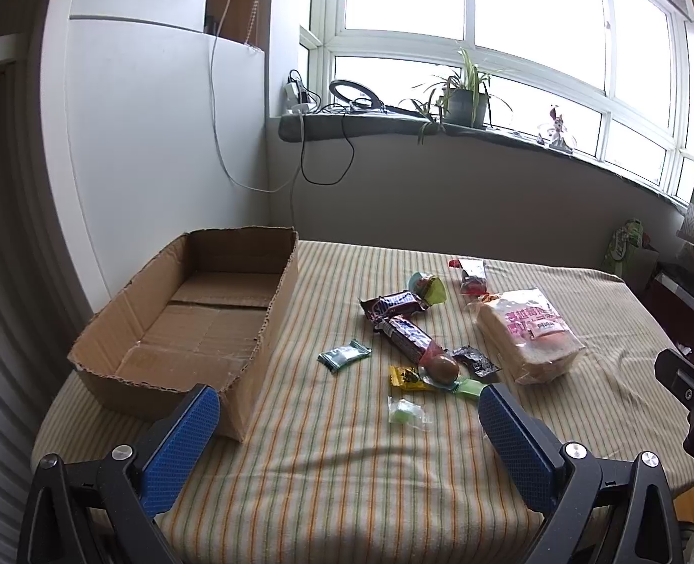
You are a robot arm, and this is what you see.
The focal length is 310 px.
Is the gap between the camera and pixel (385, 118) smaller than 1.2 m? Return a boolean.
true
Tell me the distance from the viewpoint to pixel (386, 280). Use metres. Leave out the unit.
0.406
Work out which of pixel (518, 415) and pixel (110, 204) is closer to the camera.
pixel (518, 415)
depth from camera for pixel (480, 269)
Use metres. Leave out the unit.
0.379
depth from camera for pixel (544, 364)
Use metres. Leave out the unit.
0.236
